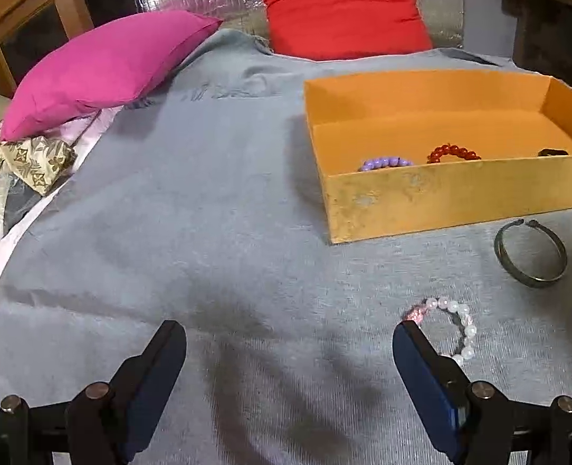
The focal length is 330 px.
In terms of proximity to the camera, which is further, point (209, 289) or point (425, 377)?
point (209, 289)

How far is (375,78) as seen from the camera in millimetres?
334

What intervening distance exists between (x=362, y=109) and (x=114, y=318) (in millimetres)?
344

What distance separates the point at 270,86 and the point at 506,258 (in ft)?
1.443

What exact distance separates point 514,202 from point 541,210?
39 mm

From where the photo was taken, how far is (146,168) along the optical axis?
15.56 inches

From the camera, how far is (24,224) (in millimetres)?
430

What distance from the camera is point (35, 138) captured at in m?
0.484

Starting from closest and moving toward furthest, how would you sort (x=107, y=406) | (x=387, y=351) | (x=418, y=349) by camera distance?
(x=107, y=406), (x=418, y=349), (x=387, y=351)

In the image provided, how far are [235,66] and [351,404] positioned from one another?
1.796 ft

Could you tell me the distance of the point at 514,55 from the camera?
79.3cm

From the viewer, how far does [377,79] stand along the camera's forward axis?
0.335 meters

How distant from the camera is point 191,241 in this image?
0.926ft

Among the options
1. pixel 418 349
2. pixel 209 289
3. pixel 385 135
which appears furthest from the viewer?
pixel 385 135

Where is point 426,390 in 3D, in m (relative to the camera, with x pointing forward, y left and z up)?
(0.079, -0.041, -0.046)

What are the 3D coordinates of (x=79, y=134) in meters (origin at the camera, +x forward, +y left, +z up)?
(0.518, 0.400, 0.193)

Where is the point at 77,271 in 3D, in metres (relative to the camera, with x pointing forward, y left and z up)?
(0.280, 0.213, -0.039)

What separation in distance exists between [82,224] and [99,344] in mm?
184

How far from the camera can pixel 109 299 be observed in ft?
0.811

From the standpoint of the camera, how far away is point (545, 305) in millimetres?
167

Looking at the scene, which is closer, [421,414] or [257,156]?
[421,414]

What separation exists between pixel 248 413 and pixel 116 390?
12.0 cm

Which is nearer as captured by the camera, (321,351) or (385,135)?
(321,351)
